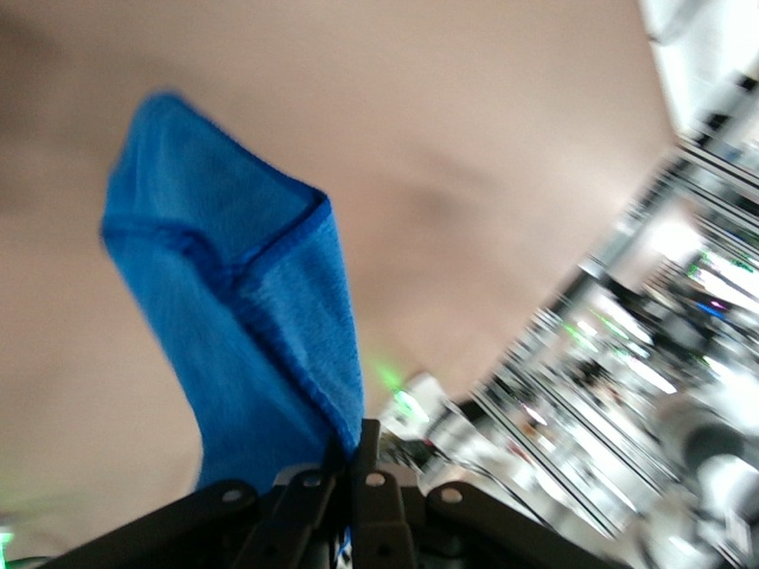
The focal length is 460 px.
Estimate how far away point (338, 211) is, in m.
0.610
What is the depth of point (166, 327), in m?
0.167
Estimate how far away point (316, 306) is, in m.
0.154
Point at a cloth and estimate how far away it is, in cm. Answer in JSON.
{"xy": [222, 243], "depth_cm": 15.5}
